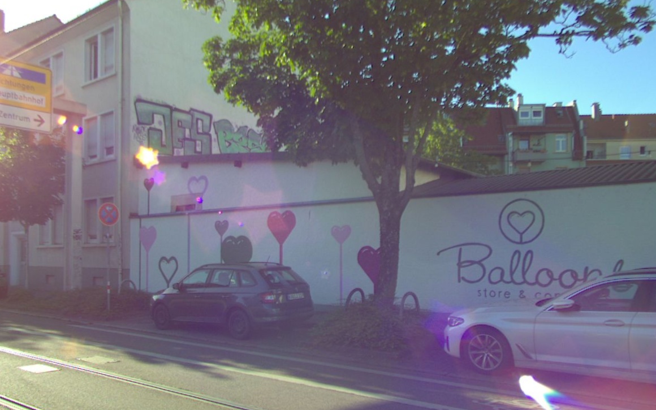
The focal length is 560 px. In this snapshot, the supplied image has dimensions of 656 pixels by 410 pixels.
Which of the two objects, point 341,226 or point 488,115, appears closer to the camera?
point 488,115

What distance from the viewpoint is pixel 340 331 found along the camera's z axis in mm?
9865

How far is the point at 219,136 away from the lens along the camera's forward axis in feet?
76.7

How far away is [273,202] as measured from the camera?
15.9 metres

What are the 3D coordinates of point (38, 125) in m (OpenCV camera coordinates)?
(-8.91, -2.38, 16.87)

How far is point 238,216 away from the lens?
16242 mm

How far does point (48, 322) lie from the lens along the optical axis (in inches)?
565

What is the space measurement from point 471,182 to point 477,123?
4.78 meters

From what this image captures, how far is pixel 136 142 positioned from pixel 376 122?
1242 cm

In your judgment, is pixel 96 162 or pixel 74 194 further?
pixel 96 162

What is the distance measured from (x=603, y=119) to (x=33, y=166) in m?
62.3

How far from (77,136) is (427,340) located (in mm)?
13594

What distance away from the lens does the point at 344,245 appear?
13987 mm

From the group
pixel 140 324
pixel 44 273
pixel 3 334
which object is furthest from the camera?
pixel 44 273

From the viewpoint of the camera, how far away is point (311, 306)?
1138cm

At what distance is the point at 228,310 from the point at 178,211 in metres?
8.17

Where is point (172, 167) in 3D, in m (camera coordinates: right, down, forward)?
(-5.27, -1.25, 18.82)

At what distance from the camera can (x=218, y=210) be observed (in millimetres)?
17242

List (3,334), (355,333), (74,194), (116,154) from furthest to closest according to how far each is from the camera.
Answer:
(116,154), (74,194), (3,334), (355,333)

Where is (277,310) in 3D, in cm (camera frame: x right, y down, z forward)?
(-98, 197, 1072)

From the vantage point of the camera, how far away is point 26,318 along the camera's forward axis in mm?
15697

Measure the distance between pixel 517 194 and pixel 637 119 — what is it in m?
61.5

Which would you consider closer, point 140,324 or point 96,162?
point 140,324
